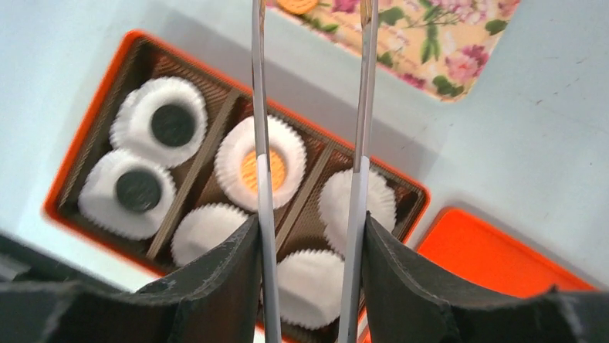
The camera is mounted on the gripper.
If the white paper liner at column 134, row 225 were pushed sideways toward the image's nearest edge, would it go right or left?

left

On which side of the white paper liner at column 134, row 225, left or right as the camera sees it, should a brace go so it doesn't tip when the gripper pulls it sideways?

right

